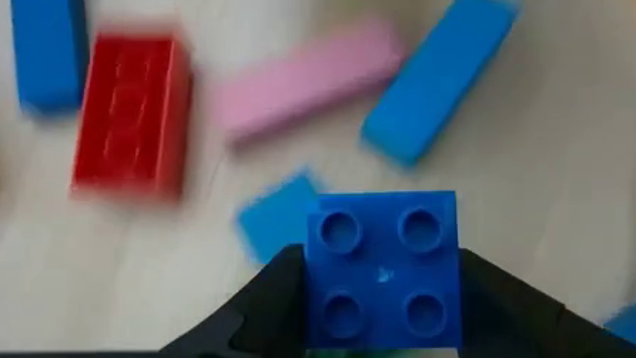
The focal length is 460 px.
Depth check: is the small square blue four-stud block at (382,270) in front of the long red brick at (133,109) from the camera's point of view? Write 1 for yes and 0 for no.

1

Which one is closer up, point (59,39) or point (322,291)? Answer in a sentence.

Point (322,291) is closest.

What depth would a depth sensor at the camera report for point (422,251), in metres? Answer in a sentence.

That's 0.091 metres.

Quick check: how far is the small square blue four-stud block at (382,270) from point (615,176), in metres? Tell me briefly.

Around 0.135 metres, point to point.

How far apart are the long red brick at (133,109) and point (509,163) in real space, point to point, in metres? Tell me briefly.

Somewhere around 0.144 metres.

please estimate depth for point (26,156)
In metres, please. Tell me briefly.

0.187 metres from the camera.

